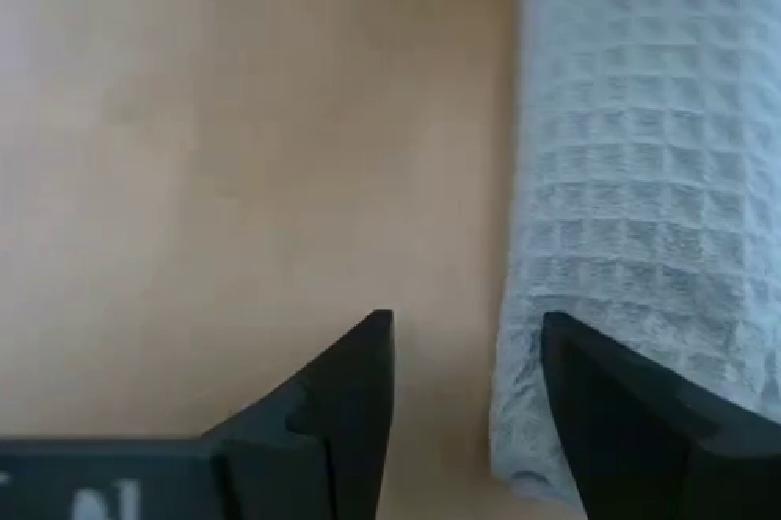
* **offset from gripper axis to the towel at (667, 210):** Right by 44 mm / up by 27 mm.
